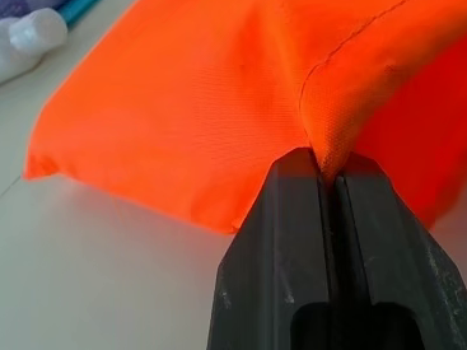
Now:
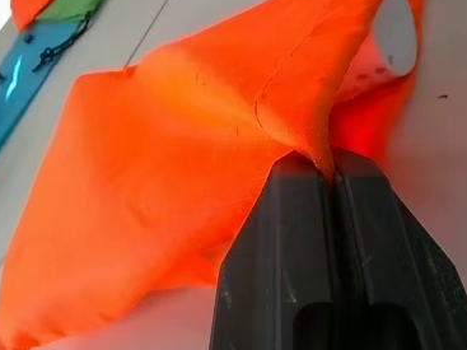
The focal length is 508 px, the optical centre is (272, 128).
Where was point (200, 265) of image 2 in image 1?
hidden
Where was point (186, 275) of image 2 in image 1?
hidden
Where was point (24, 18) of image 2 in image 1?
out of view
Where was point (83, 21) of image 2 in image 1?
out of view
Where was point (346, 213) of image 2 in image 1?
on the gripper
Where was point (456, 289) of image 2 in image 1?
on the gripper
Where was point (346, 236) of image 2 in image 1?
on the gripper
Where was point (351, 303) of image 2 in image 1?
on the gripper
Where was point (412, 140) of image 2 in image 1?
out of view
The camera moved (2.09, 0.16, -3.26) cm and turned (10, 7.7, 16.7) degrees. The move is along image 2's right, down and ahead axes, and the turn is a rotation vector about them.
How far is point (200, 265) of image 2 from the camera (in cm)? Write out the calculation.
In image 1: hidden, so can't triangulate
Depth by eye ≈ 16.2 cm
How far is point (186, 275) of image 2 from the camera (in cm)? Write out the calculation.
In image 1: hidden, so can't triangulate
Depth by eye ≈ 16.6 cm
